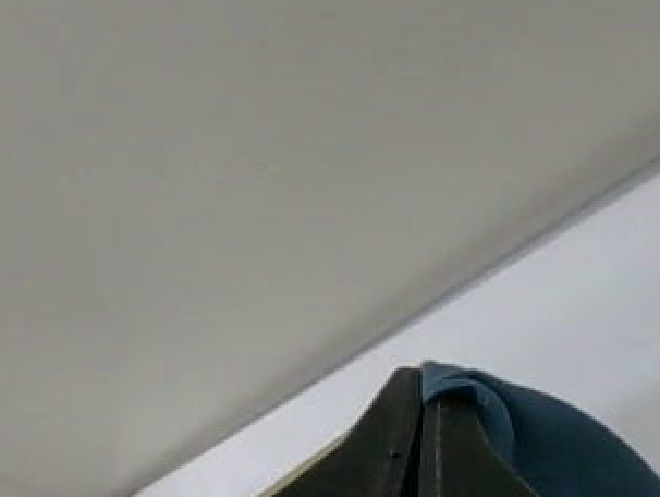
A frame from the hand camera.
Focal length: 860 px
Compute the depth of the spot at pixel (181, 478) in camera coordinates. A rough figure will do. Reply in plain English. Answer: In this image, the depth of the spot at pixel (181, 478) is roughly 1.03 m.
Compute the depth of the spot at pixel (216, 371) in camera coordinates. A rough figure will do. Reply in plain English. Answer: In this image, the depth of the spot at pixel (216, 371) is roughly 0.93 m.
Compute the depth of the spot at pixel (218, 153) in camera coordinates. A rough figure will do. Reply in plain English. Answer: In this image, the depth of the spot at pixel (218, 153) is roughly 0.71 m.
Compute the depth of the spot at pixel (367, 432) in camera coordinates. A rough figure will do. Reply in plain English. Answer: In this image, the depth of the spot at pixel (367, 432) is roughly 0.11 m.
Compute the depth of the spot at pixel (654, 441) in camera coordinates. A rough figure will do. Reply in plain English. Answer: In this image, the depth of the spot at pixel (654, 441) is roughly 0.58 m.
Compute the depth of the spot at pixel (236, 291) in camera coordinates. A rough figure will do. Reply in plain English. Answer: In this image, the depth of the spot at pixel (236, 291) is roughly 0.83 m.
